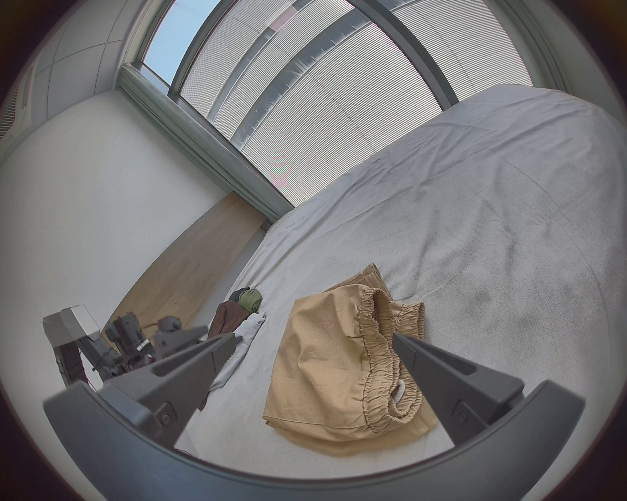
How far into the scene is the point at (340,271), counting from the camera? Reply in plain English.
Approximately 0.377 m.
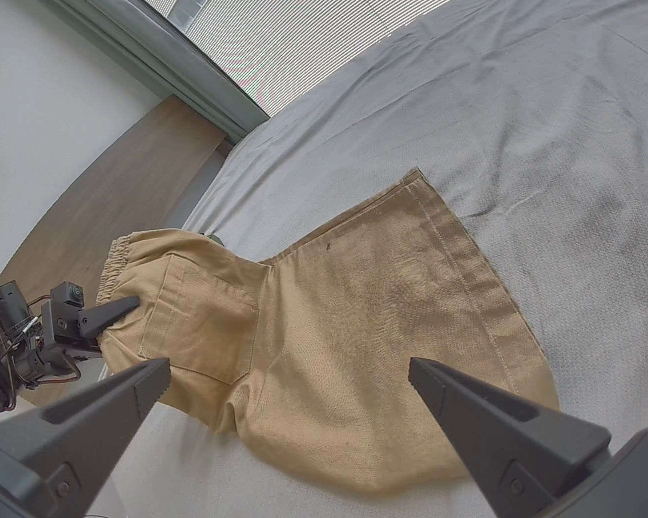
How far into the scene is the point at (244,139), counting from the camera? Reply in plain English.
Approximately 1.203 m.
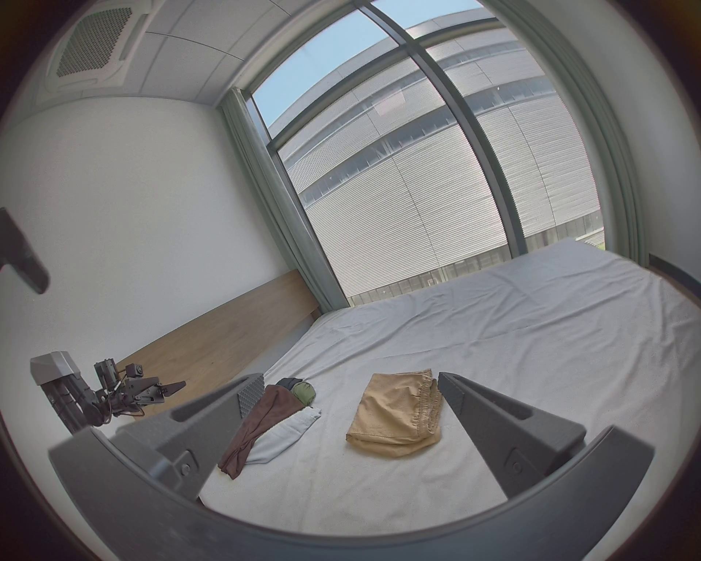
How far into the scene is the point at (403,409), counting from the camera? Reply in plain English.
Approximately 0.431 m.
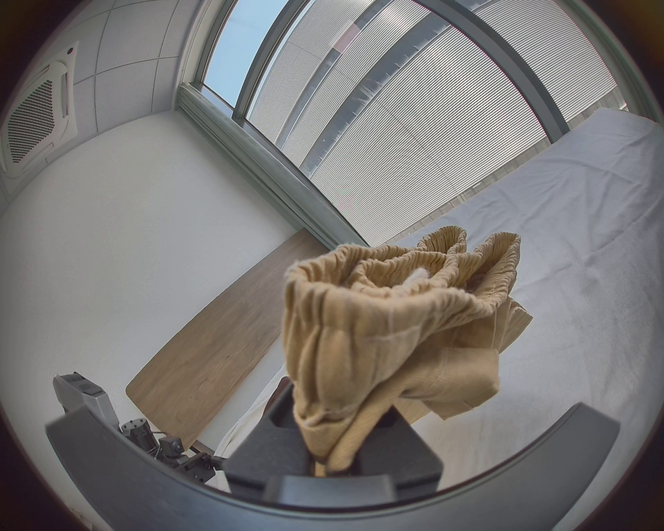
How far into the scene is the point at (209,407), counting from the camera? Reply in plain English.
Approximately 0.583 m.
